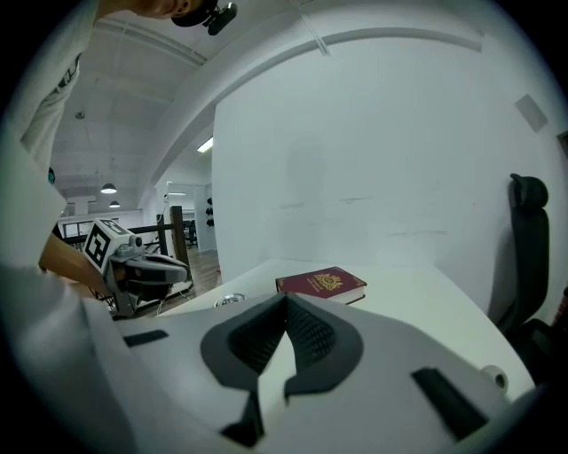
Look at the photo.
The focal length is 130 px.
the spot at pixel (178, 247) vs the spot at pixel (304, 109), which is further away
spot at pixel (178, 247)
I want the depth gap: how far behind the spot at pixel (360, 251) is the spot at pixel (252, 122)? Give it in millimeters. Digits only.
206
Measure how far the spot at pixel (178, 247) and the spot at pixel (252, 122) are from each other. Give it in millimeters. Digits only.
1966
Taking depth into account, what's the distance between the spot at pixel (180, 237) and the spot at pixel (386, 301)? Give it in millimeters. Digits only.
2361
